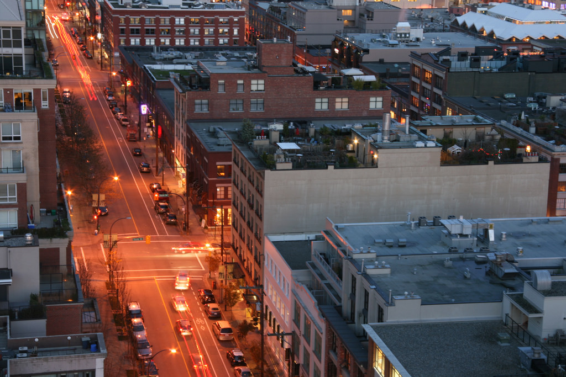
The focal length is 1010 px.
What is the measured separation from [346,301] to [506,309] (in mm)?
13115

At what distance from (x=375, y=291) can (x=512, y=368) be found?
12080 mm

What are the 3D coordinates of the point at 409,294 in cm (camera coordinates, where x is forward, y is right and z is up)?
(7262, 917, -767)

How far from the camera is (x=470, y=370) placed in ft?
214

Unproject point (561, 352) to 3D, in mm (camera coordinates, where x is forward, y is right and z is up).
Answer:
(67500, 18692, -11026)

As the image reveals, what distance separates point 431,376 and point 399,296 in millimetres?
8640

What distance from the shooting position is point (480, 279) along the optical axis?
77.9 m

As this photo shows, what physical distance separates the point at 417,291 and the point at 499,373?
11632 mm

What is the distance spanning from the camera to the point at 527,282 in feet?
233

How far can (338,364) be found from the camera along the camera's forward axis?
76875 millimetres

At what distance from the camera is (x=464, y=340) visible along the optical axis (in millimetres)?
69438

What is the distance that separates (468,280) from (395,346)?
12.1m

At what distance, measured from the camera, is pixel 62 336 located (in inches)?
2776

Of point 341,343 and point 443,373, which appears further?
point 341,343

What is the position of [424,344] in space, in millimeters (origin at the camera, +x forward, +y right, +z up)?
(68562, 9634, -10671)

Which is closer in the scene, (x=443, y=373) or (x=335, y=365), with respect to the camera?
(x=443, y=373)

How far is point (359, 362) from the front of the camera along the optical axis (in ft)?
235

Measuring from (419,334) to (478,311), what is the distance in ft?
18.1

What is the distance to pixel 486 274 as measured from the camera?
79.0 m

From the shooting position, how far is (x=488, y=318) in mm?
72812
